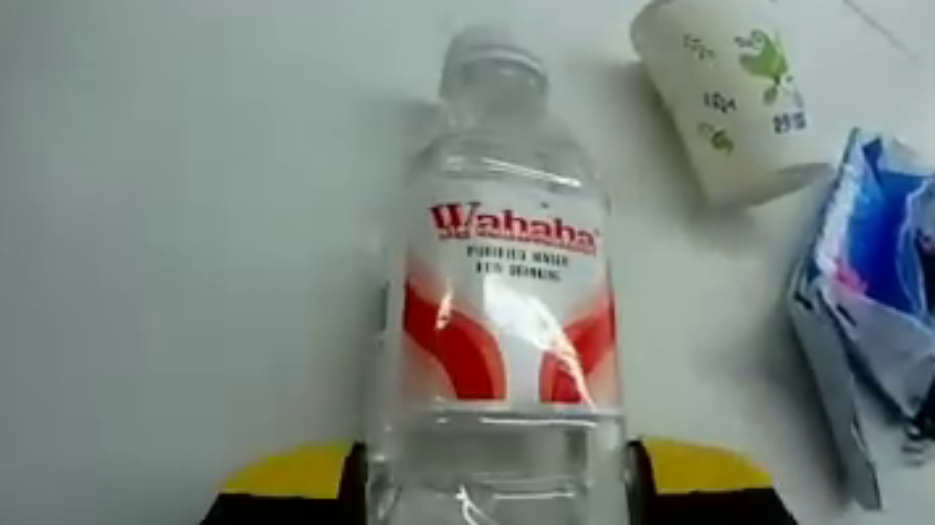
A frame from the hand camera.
- the red-and-white label measured width: 1.7in.
- farther from lens, the paper cup or the plastic bottle: The paper cup.
- the red-and-white label camera distance: 4.1in.
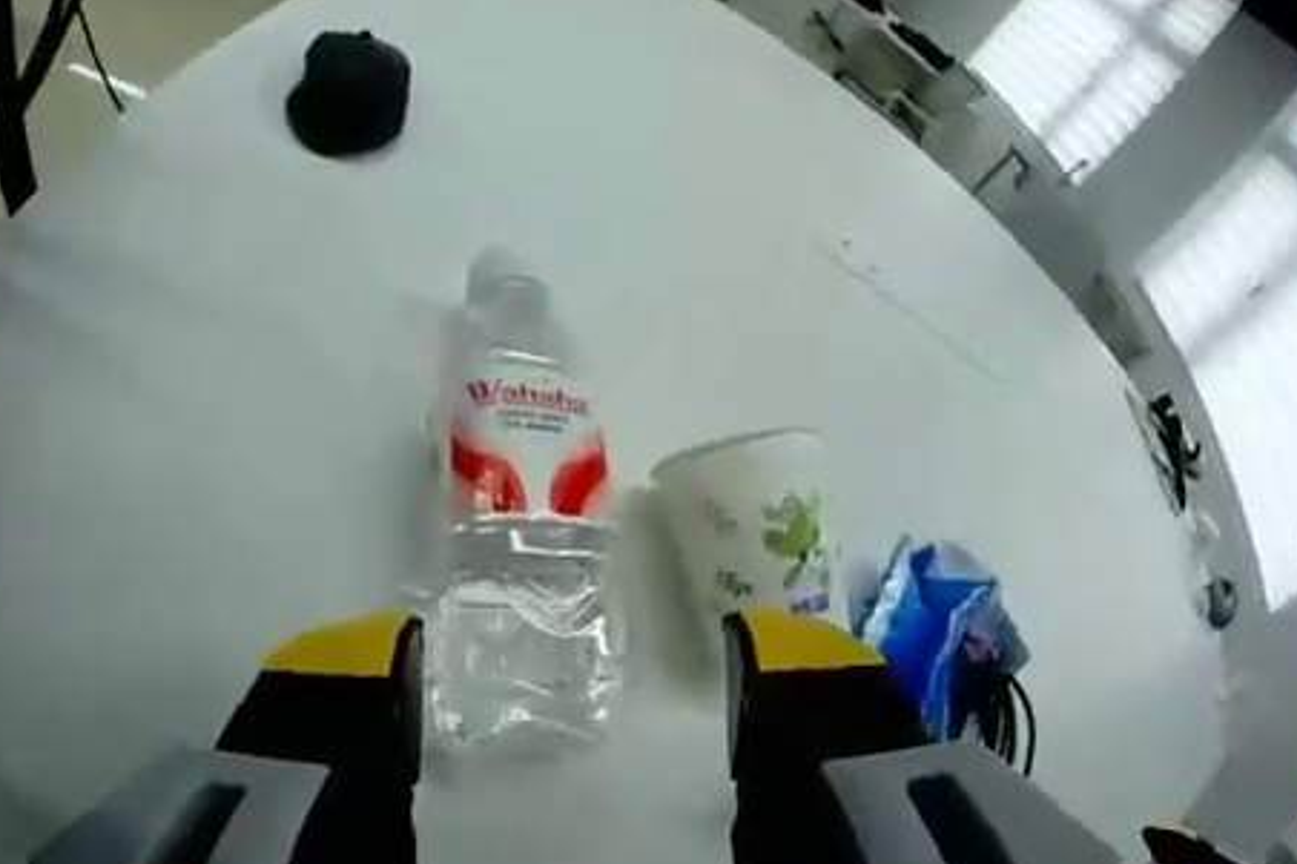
- farther from lens, the plastic bottle or the paper cup: The paper cup.
- the red-and-white label camera distance: 6.7in.
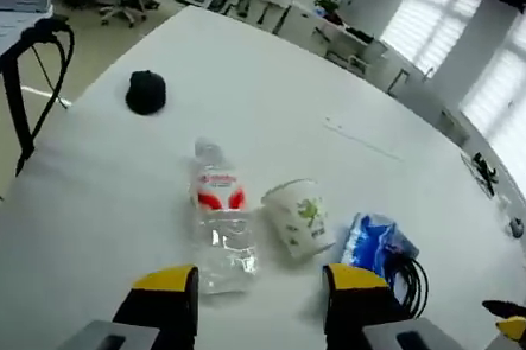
- the white paper cup camera distance: 10.3in.
